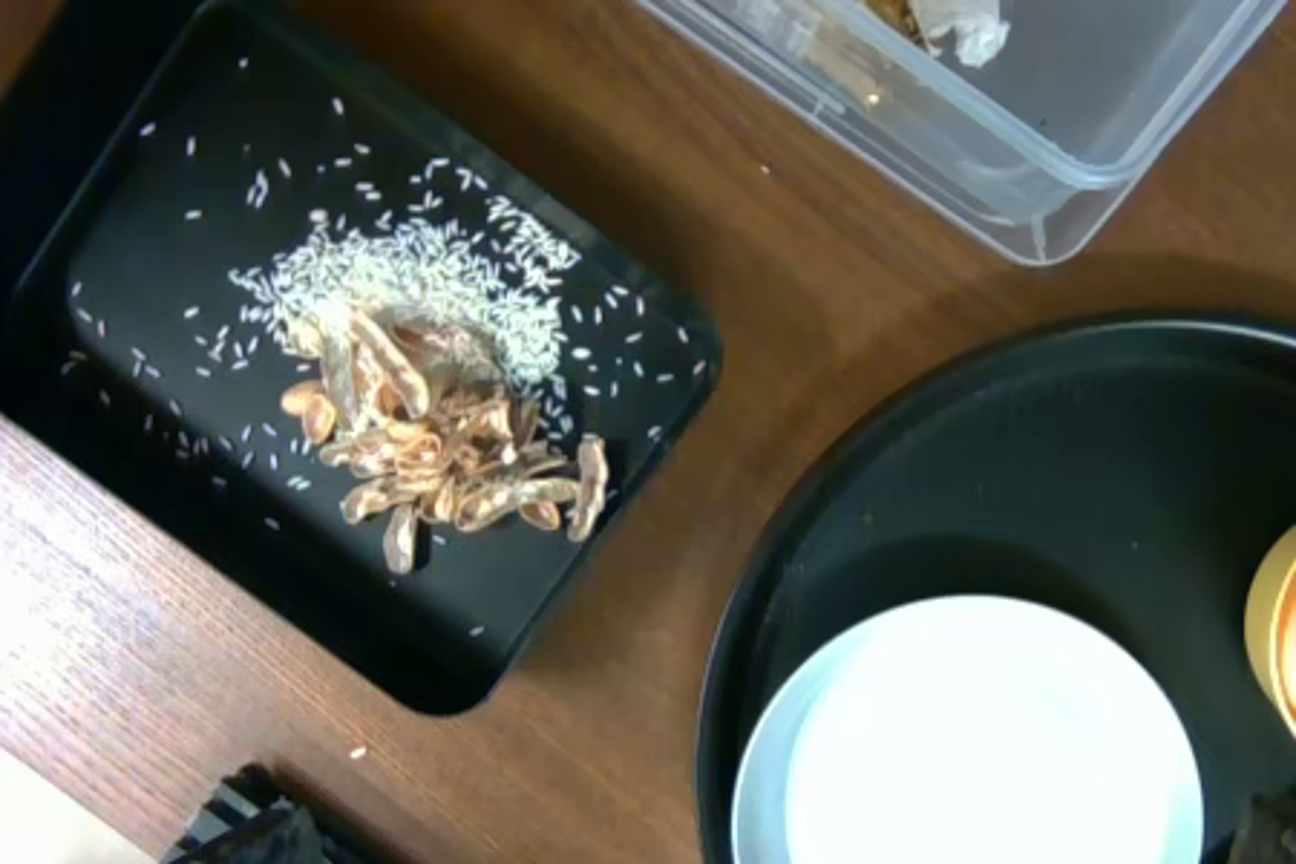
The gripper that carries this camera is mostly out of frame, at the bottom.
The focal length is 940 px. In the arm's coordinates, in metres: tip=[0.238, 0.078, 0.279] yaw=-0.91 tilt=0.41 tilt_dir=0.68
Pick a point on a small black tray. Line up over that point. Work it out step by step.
Small black tray: at (1087, 473)
Going straight down, the gripper lands at: (790, 570)
Error right in the image ≈ 0.121 m
Error up in the image ≈ 0.040 m
Image right, in the arm's axes = (cos(yaw), sin(yaw)) = (cos(-0.91), sin(-0.91)) = (0.614, -0.790)
Image up, in the arm's axes = (-sin(yaw), cos(yaw)) = (0.790, 0.614)
Move = error right * image right + error up * image up = 0.121 * (0.614, -0.790) + 0.040 * (0.790, 0.614) = (0.106, -0.071) m
Target = tip + move = (0.238, 0.078) + (0.106, -0.071) = (0.344, 0.007) m
Distance to move = sqrt(0.106^2 + (-0.071)^2) = 0.128 m
Lined up before moving (within 0.02 m)? 0.128 >= 0.02, so no
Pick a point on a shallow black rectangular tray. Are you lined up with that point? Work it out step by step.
Shallow black rectangular tray: at (56, 289)
Going straight down, the gripper lands at: (790, 570)
Error right in the image ≈ -0.303 m
Error up in the image ≈ 0.112 m
Image right, in the arm's axes = (cos(yaw), sin(yaw)) = (cos(-0.91), sin(-0.91)) = (0.614, -0.790)
Image up, in the arm's axes = (-sin(yaw), cos(yaw)) = (0.790, 0.614)
Move = error right * image right + error up * image up = -0.303 * (0.614, -0.790) + 0.112 * (0.790, 0.614) = (-0.098, 0.308) m
Target = tip + move = (0.238, 0.078) + (-0.098, 0.308) = (0.140, 0.386) m
Distance to move = sqrt((-0.098)^2 + 0.308^2) = 0.323 m
Lined up (within 0.02 m)? 0.323 >= 0.02, so no
